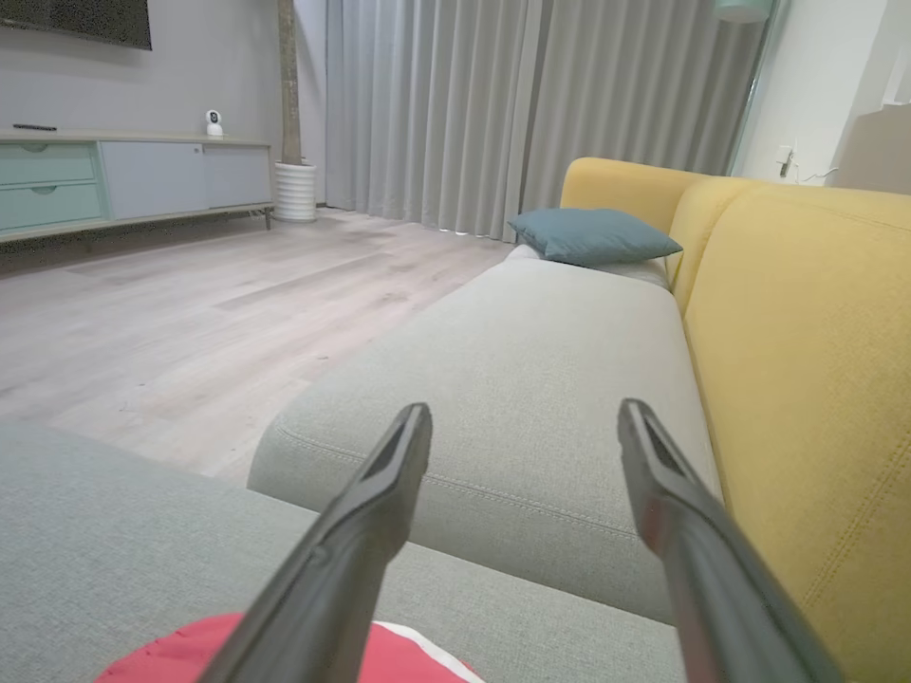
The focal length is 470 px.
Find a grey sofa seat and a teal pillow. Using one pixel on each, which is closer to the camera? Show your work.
Grey sofa seat: pixel (85, 548), depth ~ 30.7 cm
Teal pillow: pixel (587, 238), depth ~ 148.9 cm
Depths: 30.7 < 148.9
Answer: grey sofa seat
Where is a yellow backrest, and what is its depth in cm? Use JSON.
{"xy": [903, 321], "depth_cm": 34.9}
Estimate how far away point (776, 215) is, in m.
0.807
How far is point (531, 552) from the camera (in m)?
0.473
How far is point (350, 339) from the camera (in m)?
1.581
